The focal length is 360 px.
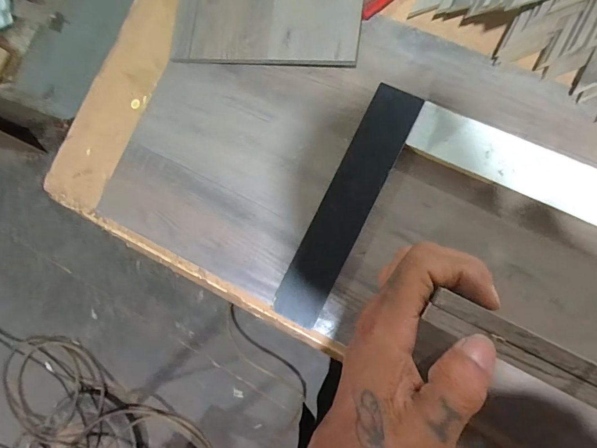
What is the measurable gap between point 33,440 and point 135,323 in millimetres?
577

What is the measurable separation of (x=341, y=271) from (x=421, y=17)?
31.2 cm

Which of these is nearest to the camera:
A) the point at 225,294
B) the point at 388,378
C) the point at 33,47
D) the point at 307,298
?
the point at 388,378

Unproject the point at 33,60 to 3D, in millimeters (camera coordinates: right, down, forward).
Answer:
(-855, -528, 1160)

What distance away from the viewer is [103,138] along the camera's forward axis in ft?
1.537

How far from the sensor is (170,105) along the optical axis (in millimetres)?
458

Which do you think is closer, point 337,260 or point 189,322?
point 337,260

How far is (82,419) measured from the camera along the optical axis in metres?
1.223

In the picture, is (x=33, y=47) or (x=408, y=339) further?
(x=33, y=47)

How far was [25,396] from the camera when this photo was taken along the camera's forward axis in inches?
50.14

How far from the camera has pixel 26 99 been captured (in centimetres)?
123.9

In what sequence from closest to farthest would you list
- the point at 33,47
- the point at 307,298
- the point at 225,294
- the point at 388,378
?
1. the point at 388,378
2. the point at 307,298
3. the point at 225,294
4. the point at 33,47

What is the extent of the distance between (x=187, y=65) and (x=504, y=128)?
38.1 cm

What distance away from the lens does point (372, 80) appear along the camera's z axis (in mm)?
428

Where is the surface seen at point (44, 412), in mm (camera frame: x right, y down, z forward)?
(-892, 661, 1260)

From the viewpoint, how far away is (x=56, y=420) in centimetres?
126.8

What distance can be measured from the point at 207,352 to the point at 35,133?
1120 millimetres

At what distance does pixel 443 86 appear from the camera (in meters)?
0.413

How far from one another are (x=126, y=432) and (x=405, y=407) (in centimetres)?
141.1

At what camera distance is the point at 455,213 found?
40.1 cm

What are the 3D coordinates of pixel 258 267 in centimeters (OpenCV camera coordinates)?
(-4.7, 5.2, 42.5)

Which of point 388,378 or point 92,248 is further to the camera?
point 92,248

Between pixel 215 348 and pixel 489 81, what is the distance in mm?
1187
